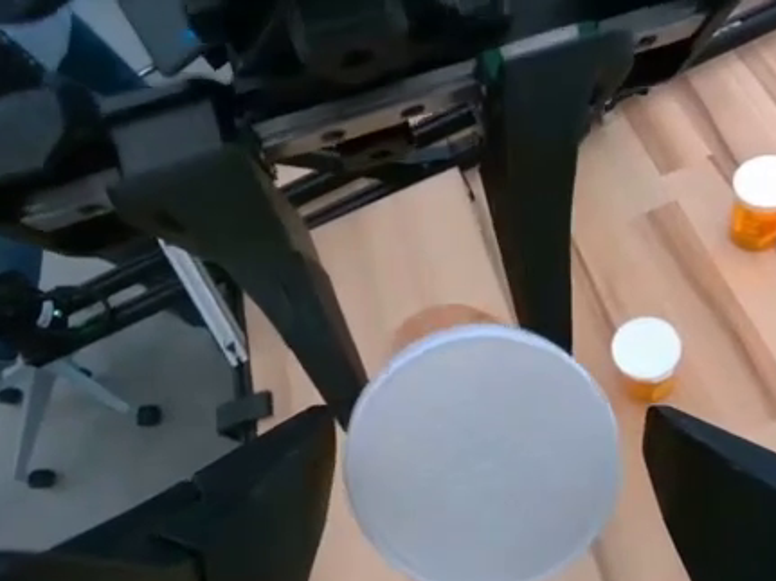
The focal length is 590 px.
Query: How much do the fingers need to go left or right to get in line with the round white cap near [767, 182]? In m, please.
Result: 0.220 m to the right
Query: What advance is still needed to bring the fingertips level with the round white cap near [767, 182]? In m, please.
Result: about 0.328 m
